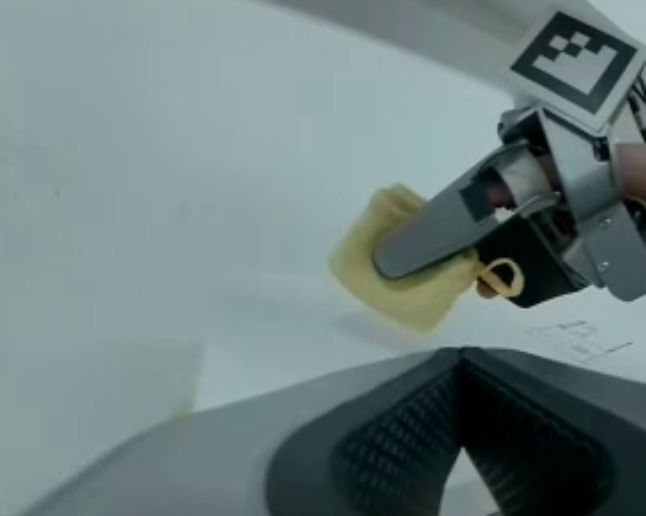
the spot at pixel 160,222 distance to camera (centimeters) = 48.8
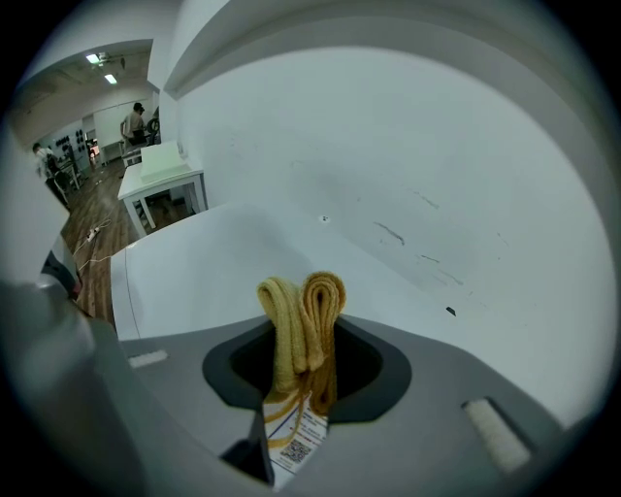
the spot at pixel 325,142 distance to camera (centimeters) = 29.8
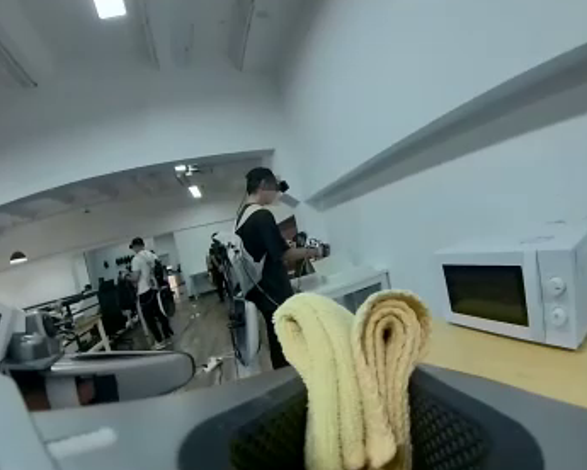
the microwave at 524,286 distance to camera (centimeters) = 43.7
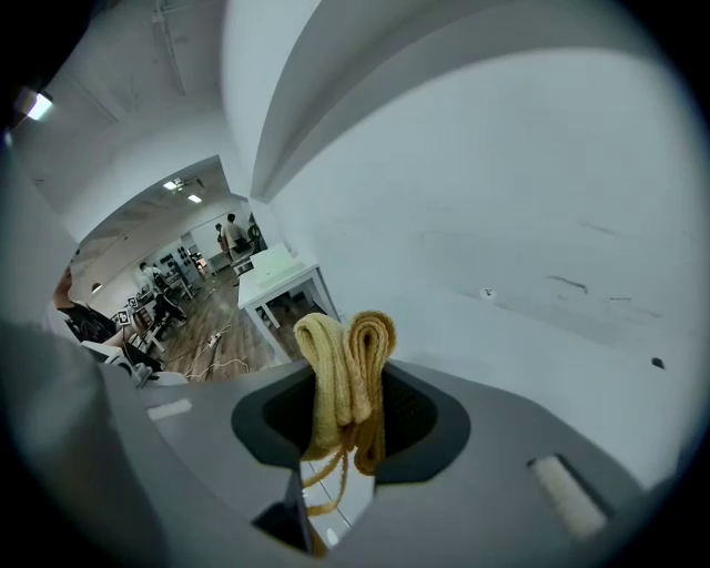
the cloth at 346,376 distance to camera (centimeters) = 8.5
